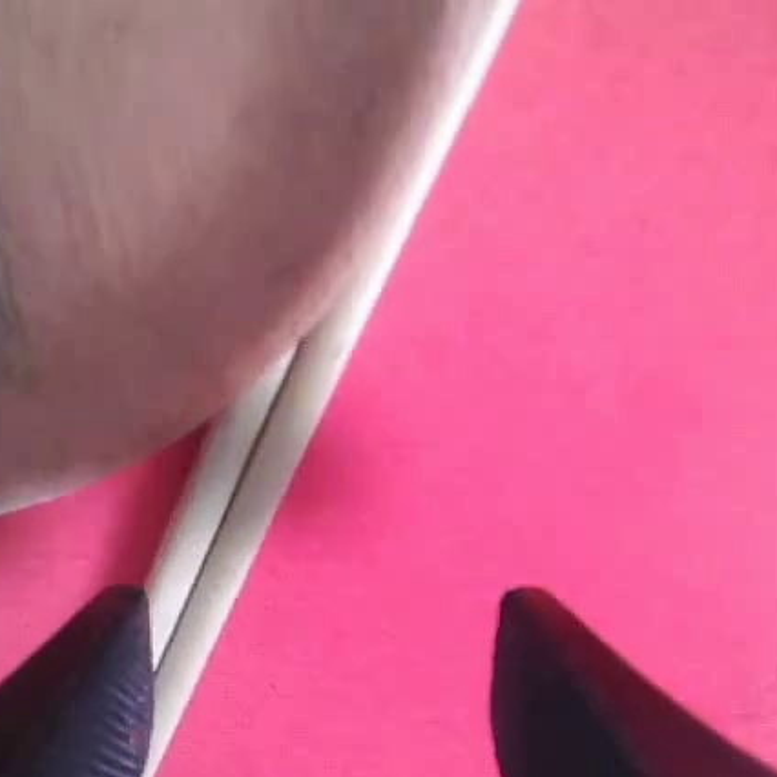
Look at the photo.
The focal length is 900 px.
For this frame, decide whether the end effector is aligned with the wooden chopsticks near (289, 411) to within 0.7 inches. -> No
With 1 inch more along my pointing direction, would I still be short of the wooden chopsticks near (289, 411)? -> No
